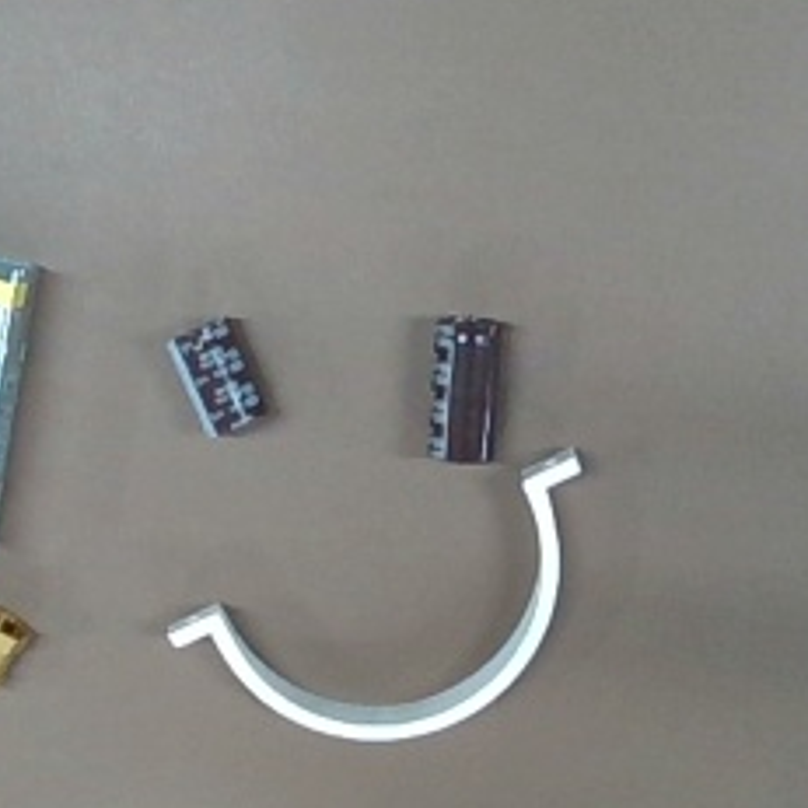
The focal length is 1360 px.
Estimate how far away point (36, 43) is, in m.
0.588
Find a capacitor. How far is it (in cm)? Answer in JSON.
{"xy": [466, 390], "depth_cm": 58.4}
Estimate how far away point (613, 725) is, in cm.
63.5
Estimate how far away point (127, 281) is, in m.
0.606
